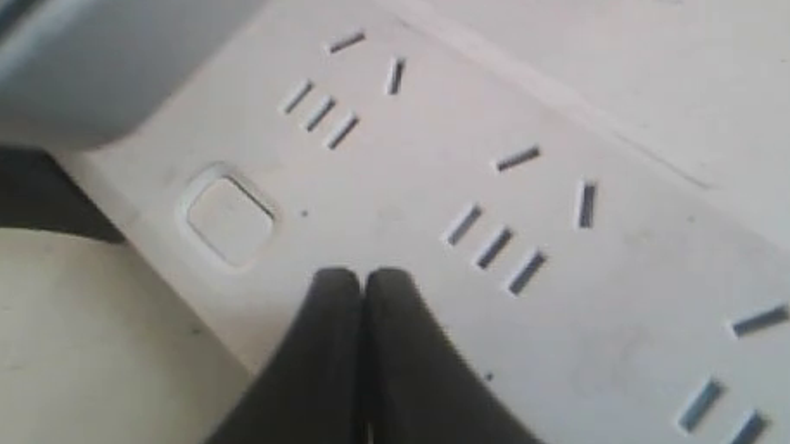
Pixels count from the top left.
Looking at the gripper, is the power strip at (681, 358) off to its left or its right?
Right
